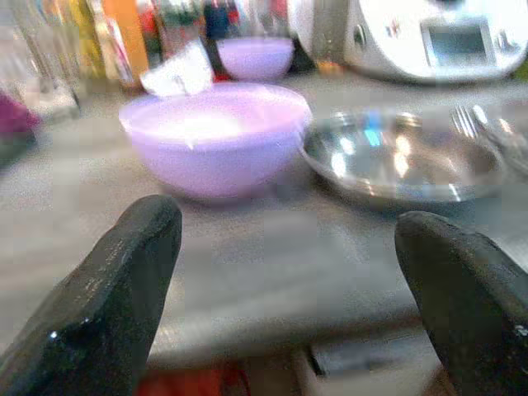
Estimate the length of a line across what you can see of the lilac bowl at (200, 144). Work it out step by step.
Real size ≈ 12.0 cm
Edges: (140, 155), (303, 127)
Apparent size = √((303 − 140)² + (155 − 127)²) = 165 px
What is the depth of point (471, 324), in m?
0.067
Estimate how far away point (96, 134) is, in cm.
41.4
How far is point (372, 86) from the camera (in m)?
0.566
